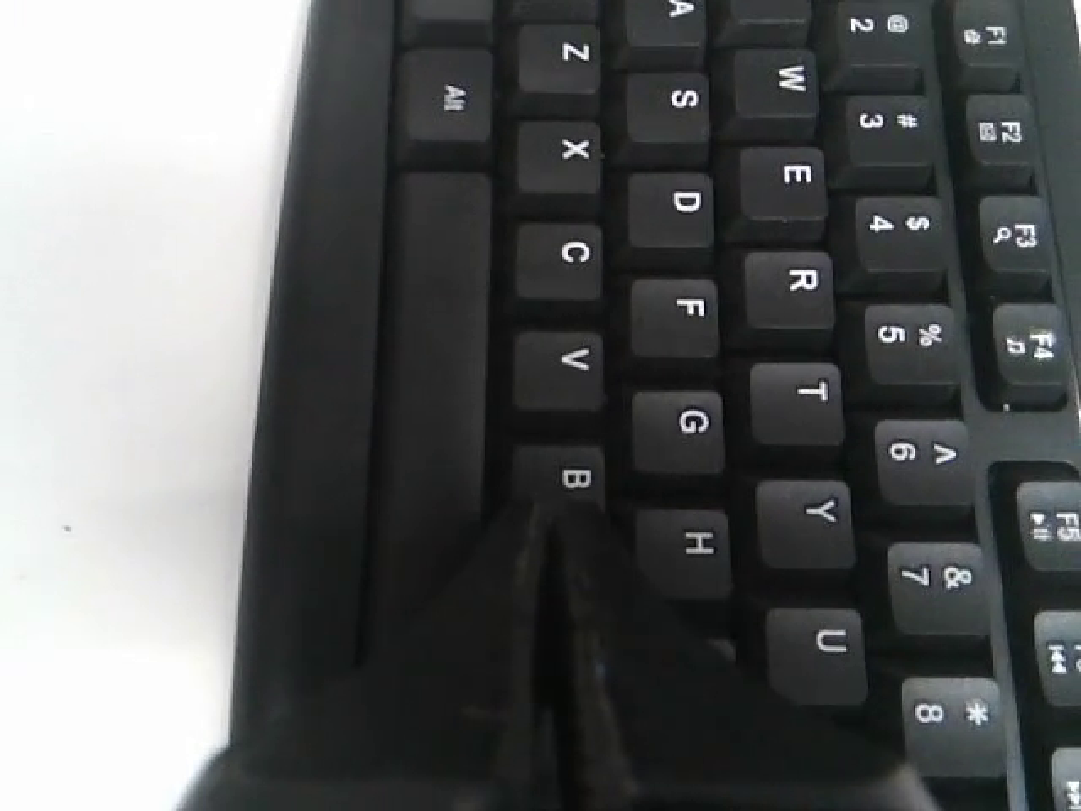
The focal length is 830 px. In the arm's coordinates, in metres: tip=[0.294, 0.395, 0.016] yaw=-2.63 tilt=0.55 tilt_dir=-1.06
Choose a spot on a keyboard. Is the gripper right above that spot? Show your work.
Keyboard: pixel (715, 271)
Where the gripper would land: (547, 602)
Error right in the image ≈ 0.029 m
Error up in the image ≈ 0.055 m
Image right, in the arm's axes = (cos(yaw), sin(yaw)) = (cos(-2.63), sin(-2.63)) = (-0.872, -0.490)
Image up, in the arm's axes = (-sin(yaw), cos(yaw)) = (0.490, -0.872)
Move = error right × image right + error up × image up = 0.029 × (-0.872, -0.490) + 0.055 × (0.490, -0.872) = (0.002, -0.062) m
Target = tip + move = (0.294, 0.395) + (0.002, -0.062) = (0.296, 0.333) m
Length of the move = √(0.002² + (-0.062)²) = 0.062 m
Lined up (within 0.02 m)? 0.062 ≥ 0.02, so no
